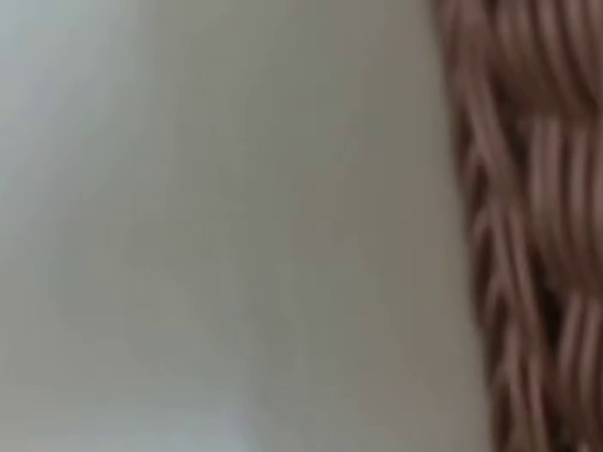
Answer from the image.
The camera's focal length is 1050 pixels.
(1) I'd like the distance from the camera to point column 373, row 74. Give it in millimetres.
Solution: 154mm
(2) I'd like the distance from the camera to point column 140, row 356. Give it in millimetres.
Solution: 137mm
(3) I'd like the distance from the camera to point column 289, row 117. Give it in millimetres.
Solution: 147mm
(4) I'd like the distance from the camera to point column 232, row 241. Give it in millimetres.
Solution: 144mm
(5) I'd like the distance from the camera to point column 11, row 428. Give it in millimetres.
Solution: 129mm
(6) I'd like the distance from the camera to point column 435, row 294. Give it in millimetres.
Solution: 163mm
